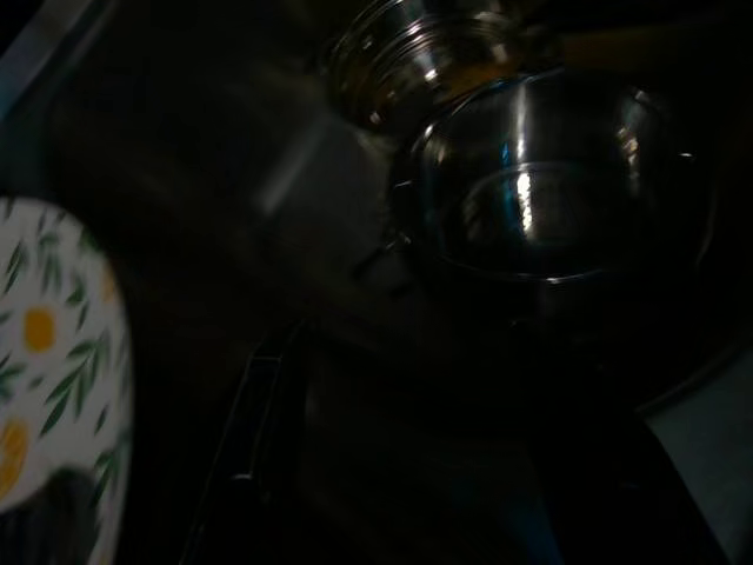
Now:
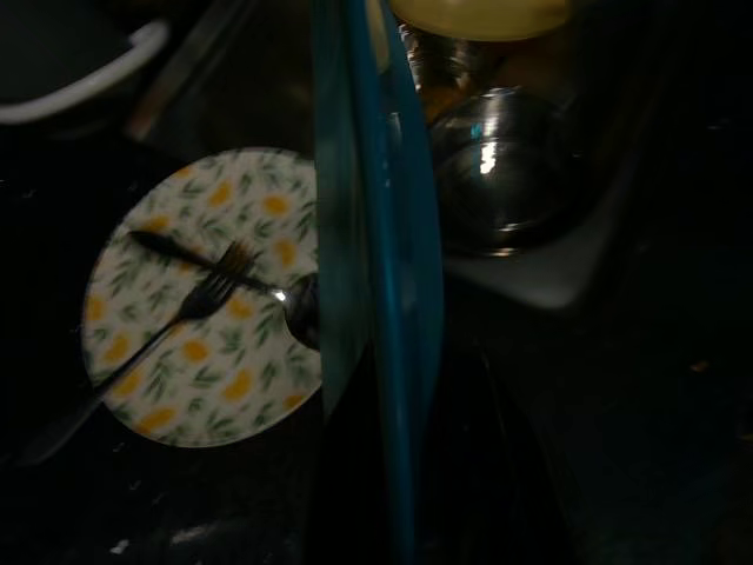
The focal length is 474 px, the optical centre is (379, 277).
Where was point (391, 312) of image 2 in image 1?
moved
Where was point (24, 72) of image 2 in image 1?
out of view
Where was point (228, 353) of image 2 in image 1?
out of view
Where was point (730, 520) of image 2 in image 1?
out of view
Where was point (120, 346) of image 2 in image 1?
out of view
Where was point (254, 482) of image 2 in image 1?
out of view
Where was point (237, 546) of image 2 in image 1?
out of view
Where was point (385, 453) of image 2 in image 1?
on the gripper
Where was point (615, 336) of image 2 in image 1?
out of view
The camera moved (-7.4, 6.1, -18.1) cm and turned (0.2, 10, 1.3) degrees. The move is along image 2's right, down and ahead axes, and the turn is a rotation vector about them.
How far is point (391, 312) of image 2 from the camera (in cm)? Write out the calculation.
In image 1: it moved, so can't triangulate
Estimated depth: about 6.7 cm
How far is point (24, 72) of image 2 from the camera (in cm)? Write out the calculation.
In image 1: out of view, so can't triangulate
Estimated depth: about 32.3 cm
